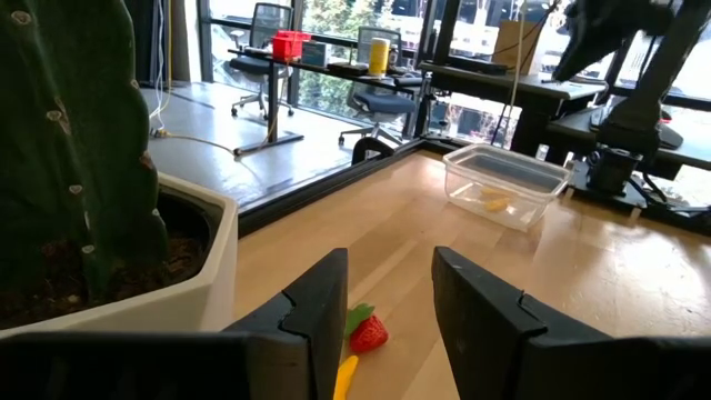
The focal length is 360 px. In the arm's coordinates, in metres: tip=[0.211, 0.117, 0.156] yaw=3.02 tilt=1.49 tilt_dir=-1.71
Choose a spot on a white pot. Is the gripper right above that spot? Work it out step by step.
White pot: pixel (216, 270)
Spot straight below the gripper: below the image
Gap right in the image ≈ -0.065 m
Gap up in the image ≈ 0.030 m
Image right, in the arm's axes = (cos(yaw), sin(yaw)) = (cos(3.02), sin(3.02)) = (-0.993, 0.121)
Image up, in the arm's axes = (-sin(yaw), cos(yaw)) = (-0.121, -0.993)
Move = gap right × image right + gap up × image up = -0.065 × (-0.993, 0.121) + 0.030 × (-0.121, -0.993) = (0.061, -0.038) m
New position = tip + move = (0.211, 0.117) + (0.061, -0.038) = (0.272, 0.079) m
Distance to move = √(0.061² + (-0.038)²) = 0.072 m
Lined up (within 0.02 m)? 0.072 ≥ 0.02, so no
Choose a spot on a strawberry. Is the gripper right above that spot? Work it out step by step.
Strawberry: pixel (369, 332)
Spot straight below the gripper: below the image
Gap right in the image ≈ 0.020 m
Gap up in the image ≈ 0.129 m
Image right, in the arm's axes = (cos(yaw), sin(yaw)) = (cos(3.02), sin(3.02)) = (-0.993, 0.121)
Image up, in the arm's axes = (-sin(yaw), cos(yaw)) = (-0.121, -0.993)
Move = gap right × image right + gap up × image up = 0.020 × (-0.993, 0.121) + 0.129 × (-0.121, -0.993) = (-0.035, -0.126) m
New position = tip + move = (0.211, 0.117) + (-0.035, -0.126) = (0.176, -0.009) m
Distance to move = √((-0.035)² + (-0.126)²) = 0.131 m
Lined up (within 0.02 m)? 0.131 ≥ 0.02, so no
